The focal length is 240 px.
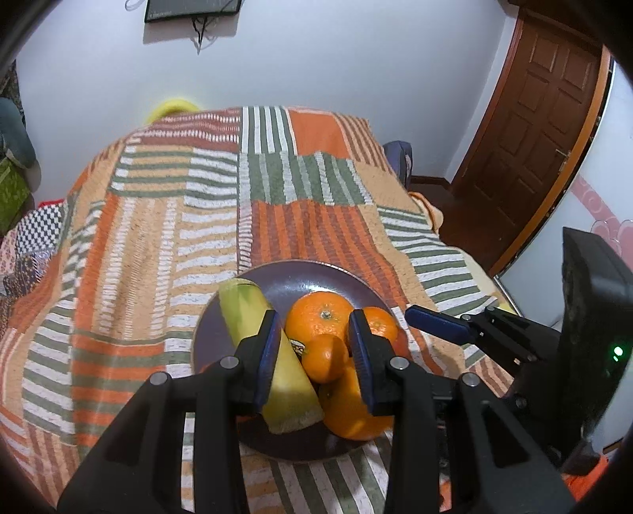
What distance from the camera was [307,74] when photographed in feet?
3.121

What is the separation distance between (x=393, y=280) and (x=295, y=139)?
1.054 ft

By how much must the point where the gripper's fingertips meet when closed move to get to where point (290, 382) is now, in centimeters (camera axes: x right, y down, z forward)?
(-1.5, 4.1, 0.0)

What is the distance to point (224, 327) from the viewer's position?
198 millimetres

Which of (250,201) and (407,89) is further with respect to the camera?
(407,89)

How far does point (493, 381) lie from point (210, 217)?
42.5 centimetres

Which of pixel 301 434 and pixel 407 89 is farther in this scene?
pixel 407 89

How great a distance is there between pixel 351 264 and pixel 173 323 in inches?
8.36

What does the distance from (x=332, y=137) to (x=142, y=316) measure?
0.464 metres

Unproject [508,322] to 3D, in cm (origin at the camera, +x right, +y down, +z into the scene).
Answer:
(14.2, 4.9, 13.4)

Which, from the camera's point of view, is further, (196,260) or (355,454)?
(196,260)

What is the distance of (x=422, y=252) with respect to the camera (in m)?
0.338

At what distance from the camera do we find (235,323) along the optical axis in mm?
152

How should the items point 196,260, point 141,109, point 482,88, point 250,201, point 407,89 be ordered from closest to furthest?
point 196,260 → point 250,201 → point 141,109 → point 407,89 → point 482,88

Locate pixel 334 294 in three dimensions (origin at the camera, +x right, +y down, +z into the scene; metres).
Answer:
(0.014, 0.033, 0.205)

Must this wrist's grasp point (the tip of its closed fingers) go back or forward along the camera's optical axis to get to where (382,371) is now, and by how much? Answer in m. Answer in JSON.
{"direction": "back", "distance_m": 0.057}

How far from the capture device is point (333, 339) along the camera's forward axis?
157 millimetres

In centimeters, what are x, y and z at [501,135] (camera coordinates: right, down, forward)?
(144.7, -94.5, 133.1)

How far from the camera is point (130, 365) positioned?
6.30 inches

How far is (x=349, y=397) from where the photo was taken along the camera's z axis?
0.454 feet

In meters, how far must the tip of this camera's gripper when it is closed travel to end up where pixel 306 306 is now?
0.064

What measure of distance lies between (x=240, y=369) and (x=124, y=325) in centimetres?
20.4

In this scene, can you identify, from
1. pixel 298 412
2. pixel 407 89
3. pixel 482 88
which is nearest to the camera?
pixel 298 412

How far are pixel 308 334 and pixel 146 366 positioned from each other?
0.511 feet

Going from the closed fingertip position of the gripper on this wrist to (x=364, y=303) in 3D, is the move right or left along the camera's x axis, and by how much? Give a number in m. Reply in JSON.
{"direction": "right", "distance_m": 0.048}

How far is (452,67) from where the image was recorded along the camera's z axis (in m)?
1.097

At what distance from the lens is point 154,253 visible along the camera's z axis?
24.3 centimetres
